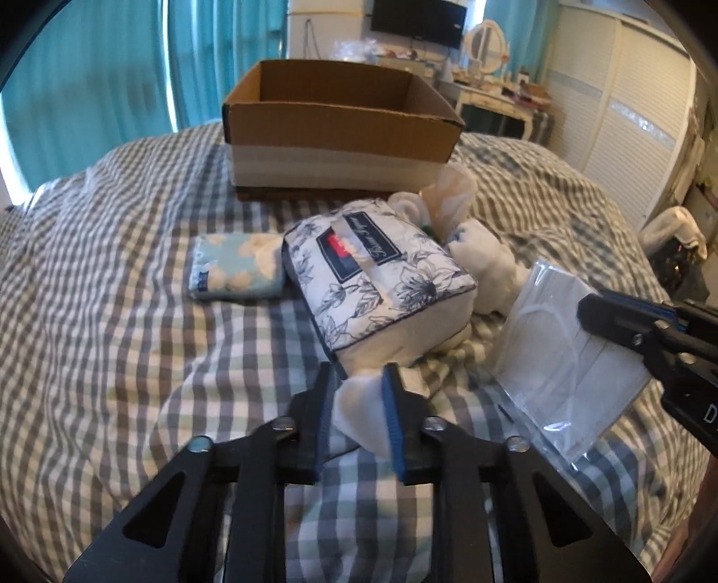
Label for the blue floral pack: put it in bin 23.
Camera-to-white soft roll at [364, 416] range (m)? 0.11
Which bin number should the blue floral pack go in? The blue floral pack should go in bin 23.
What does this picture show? Black grippers reach over a checked bed that has a cardboard box, floral packs, soft white items and a clear plastic packet on it.
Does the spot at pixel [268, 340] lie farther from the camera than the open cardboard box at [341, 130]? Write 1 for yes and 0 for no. 0
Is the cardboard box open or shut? Open at the top
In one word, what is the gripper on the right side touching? Packet
